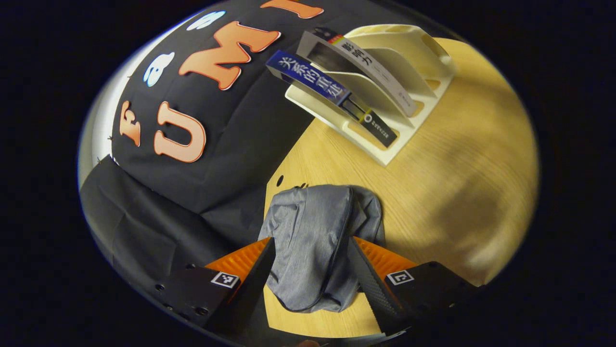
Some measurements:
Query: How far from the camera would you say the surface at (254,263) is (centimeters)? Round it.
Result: roughly 9 cm
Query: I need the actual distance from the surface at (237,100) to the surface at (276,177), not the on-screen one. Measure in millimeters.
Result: roughly 430 mm
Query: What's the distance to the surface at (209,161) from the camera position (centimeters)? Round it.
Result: roughly 63 cm
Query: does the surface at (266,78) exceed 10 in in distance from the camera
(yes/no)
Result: yes
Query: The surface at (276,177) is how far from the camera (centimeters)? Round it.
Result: roughly 71 cm
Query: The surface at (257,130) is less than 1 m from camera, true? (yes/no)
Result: yes
